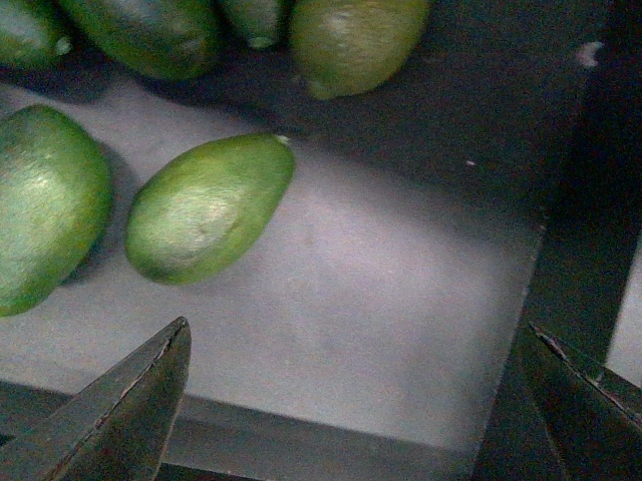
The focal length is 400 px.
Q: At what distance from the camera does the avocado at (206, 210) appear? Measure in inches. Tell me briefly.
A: The range from the camera to the avocado at (206, 210) is 6 in.
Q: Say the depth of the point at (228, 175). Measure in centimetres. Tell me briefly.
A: The point at (228, 175) has a depth from the camera of 17 cm.
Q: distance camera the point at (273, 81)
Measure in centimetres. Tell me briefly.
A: The camera is separated from the point at (273, 81) by 21 cm.
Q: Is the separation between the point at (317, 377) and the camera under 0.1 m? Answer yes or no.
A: No
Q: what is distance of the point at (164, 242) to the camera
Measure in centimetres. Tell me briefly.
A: The camera sees the point at (164, 242) at a depth of 16 cm.
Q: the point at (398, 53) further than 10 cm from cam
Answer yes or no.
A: Yes
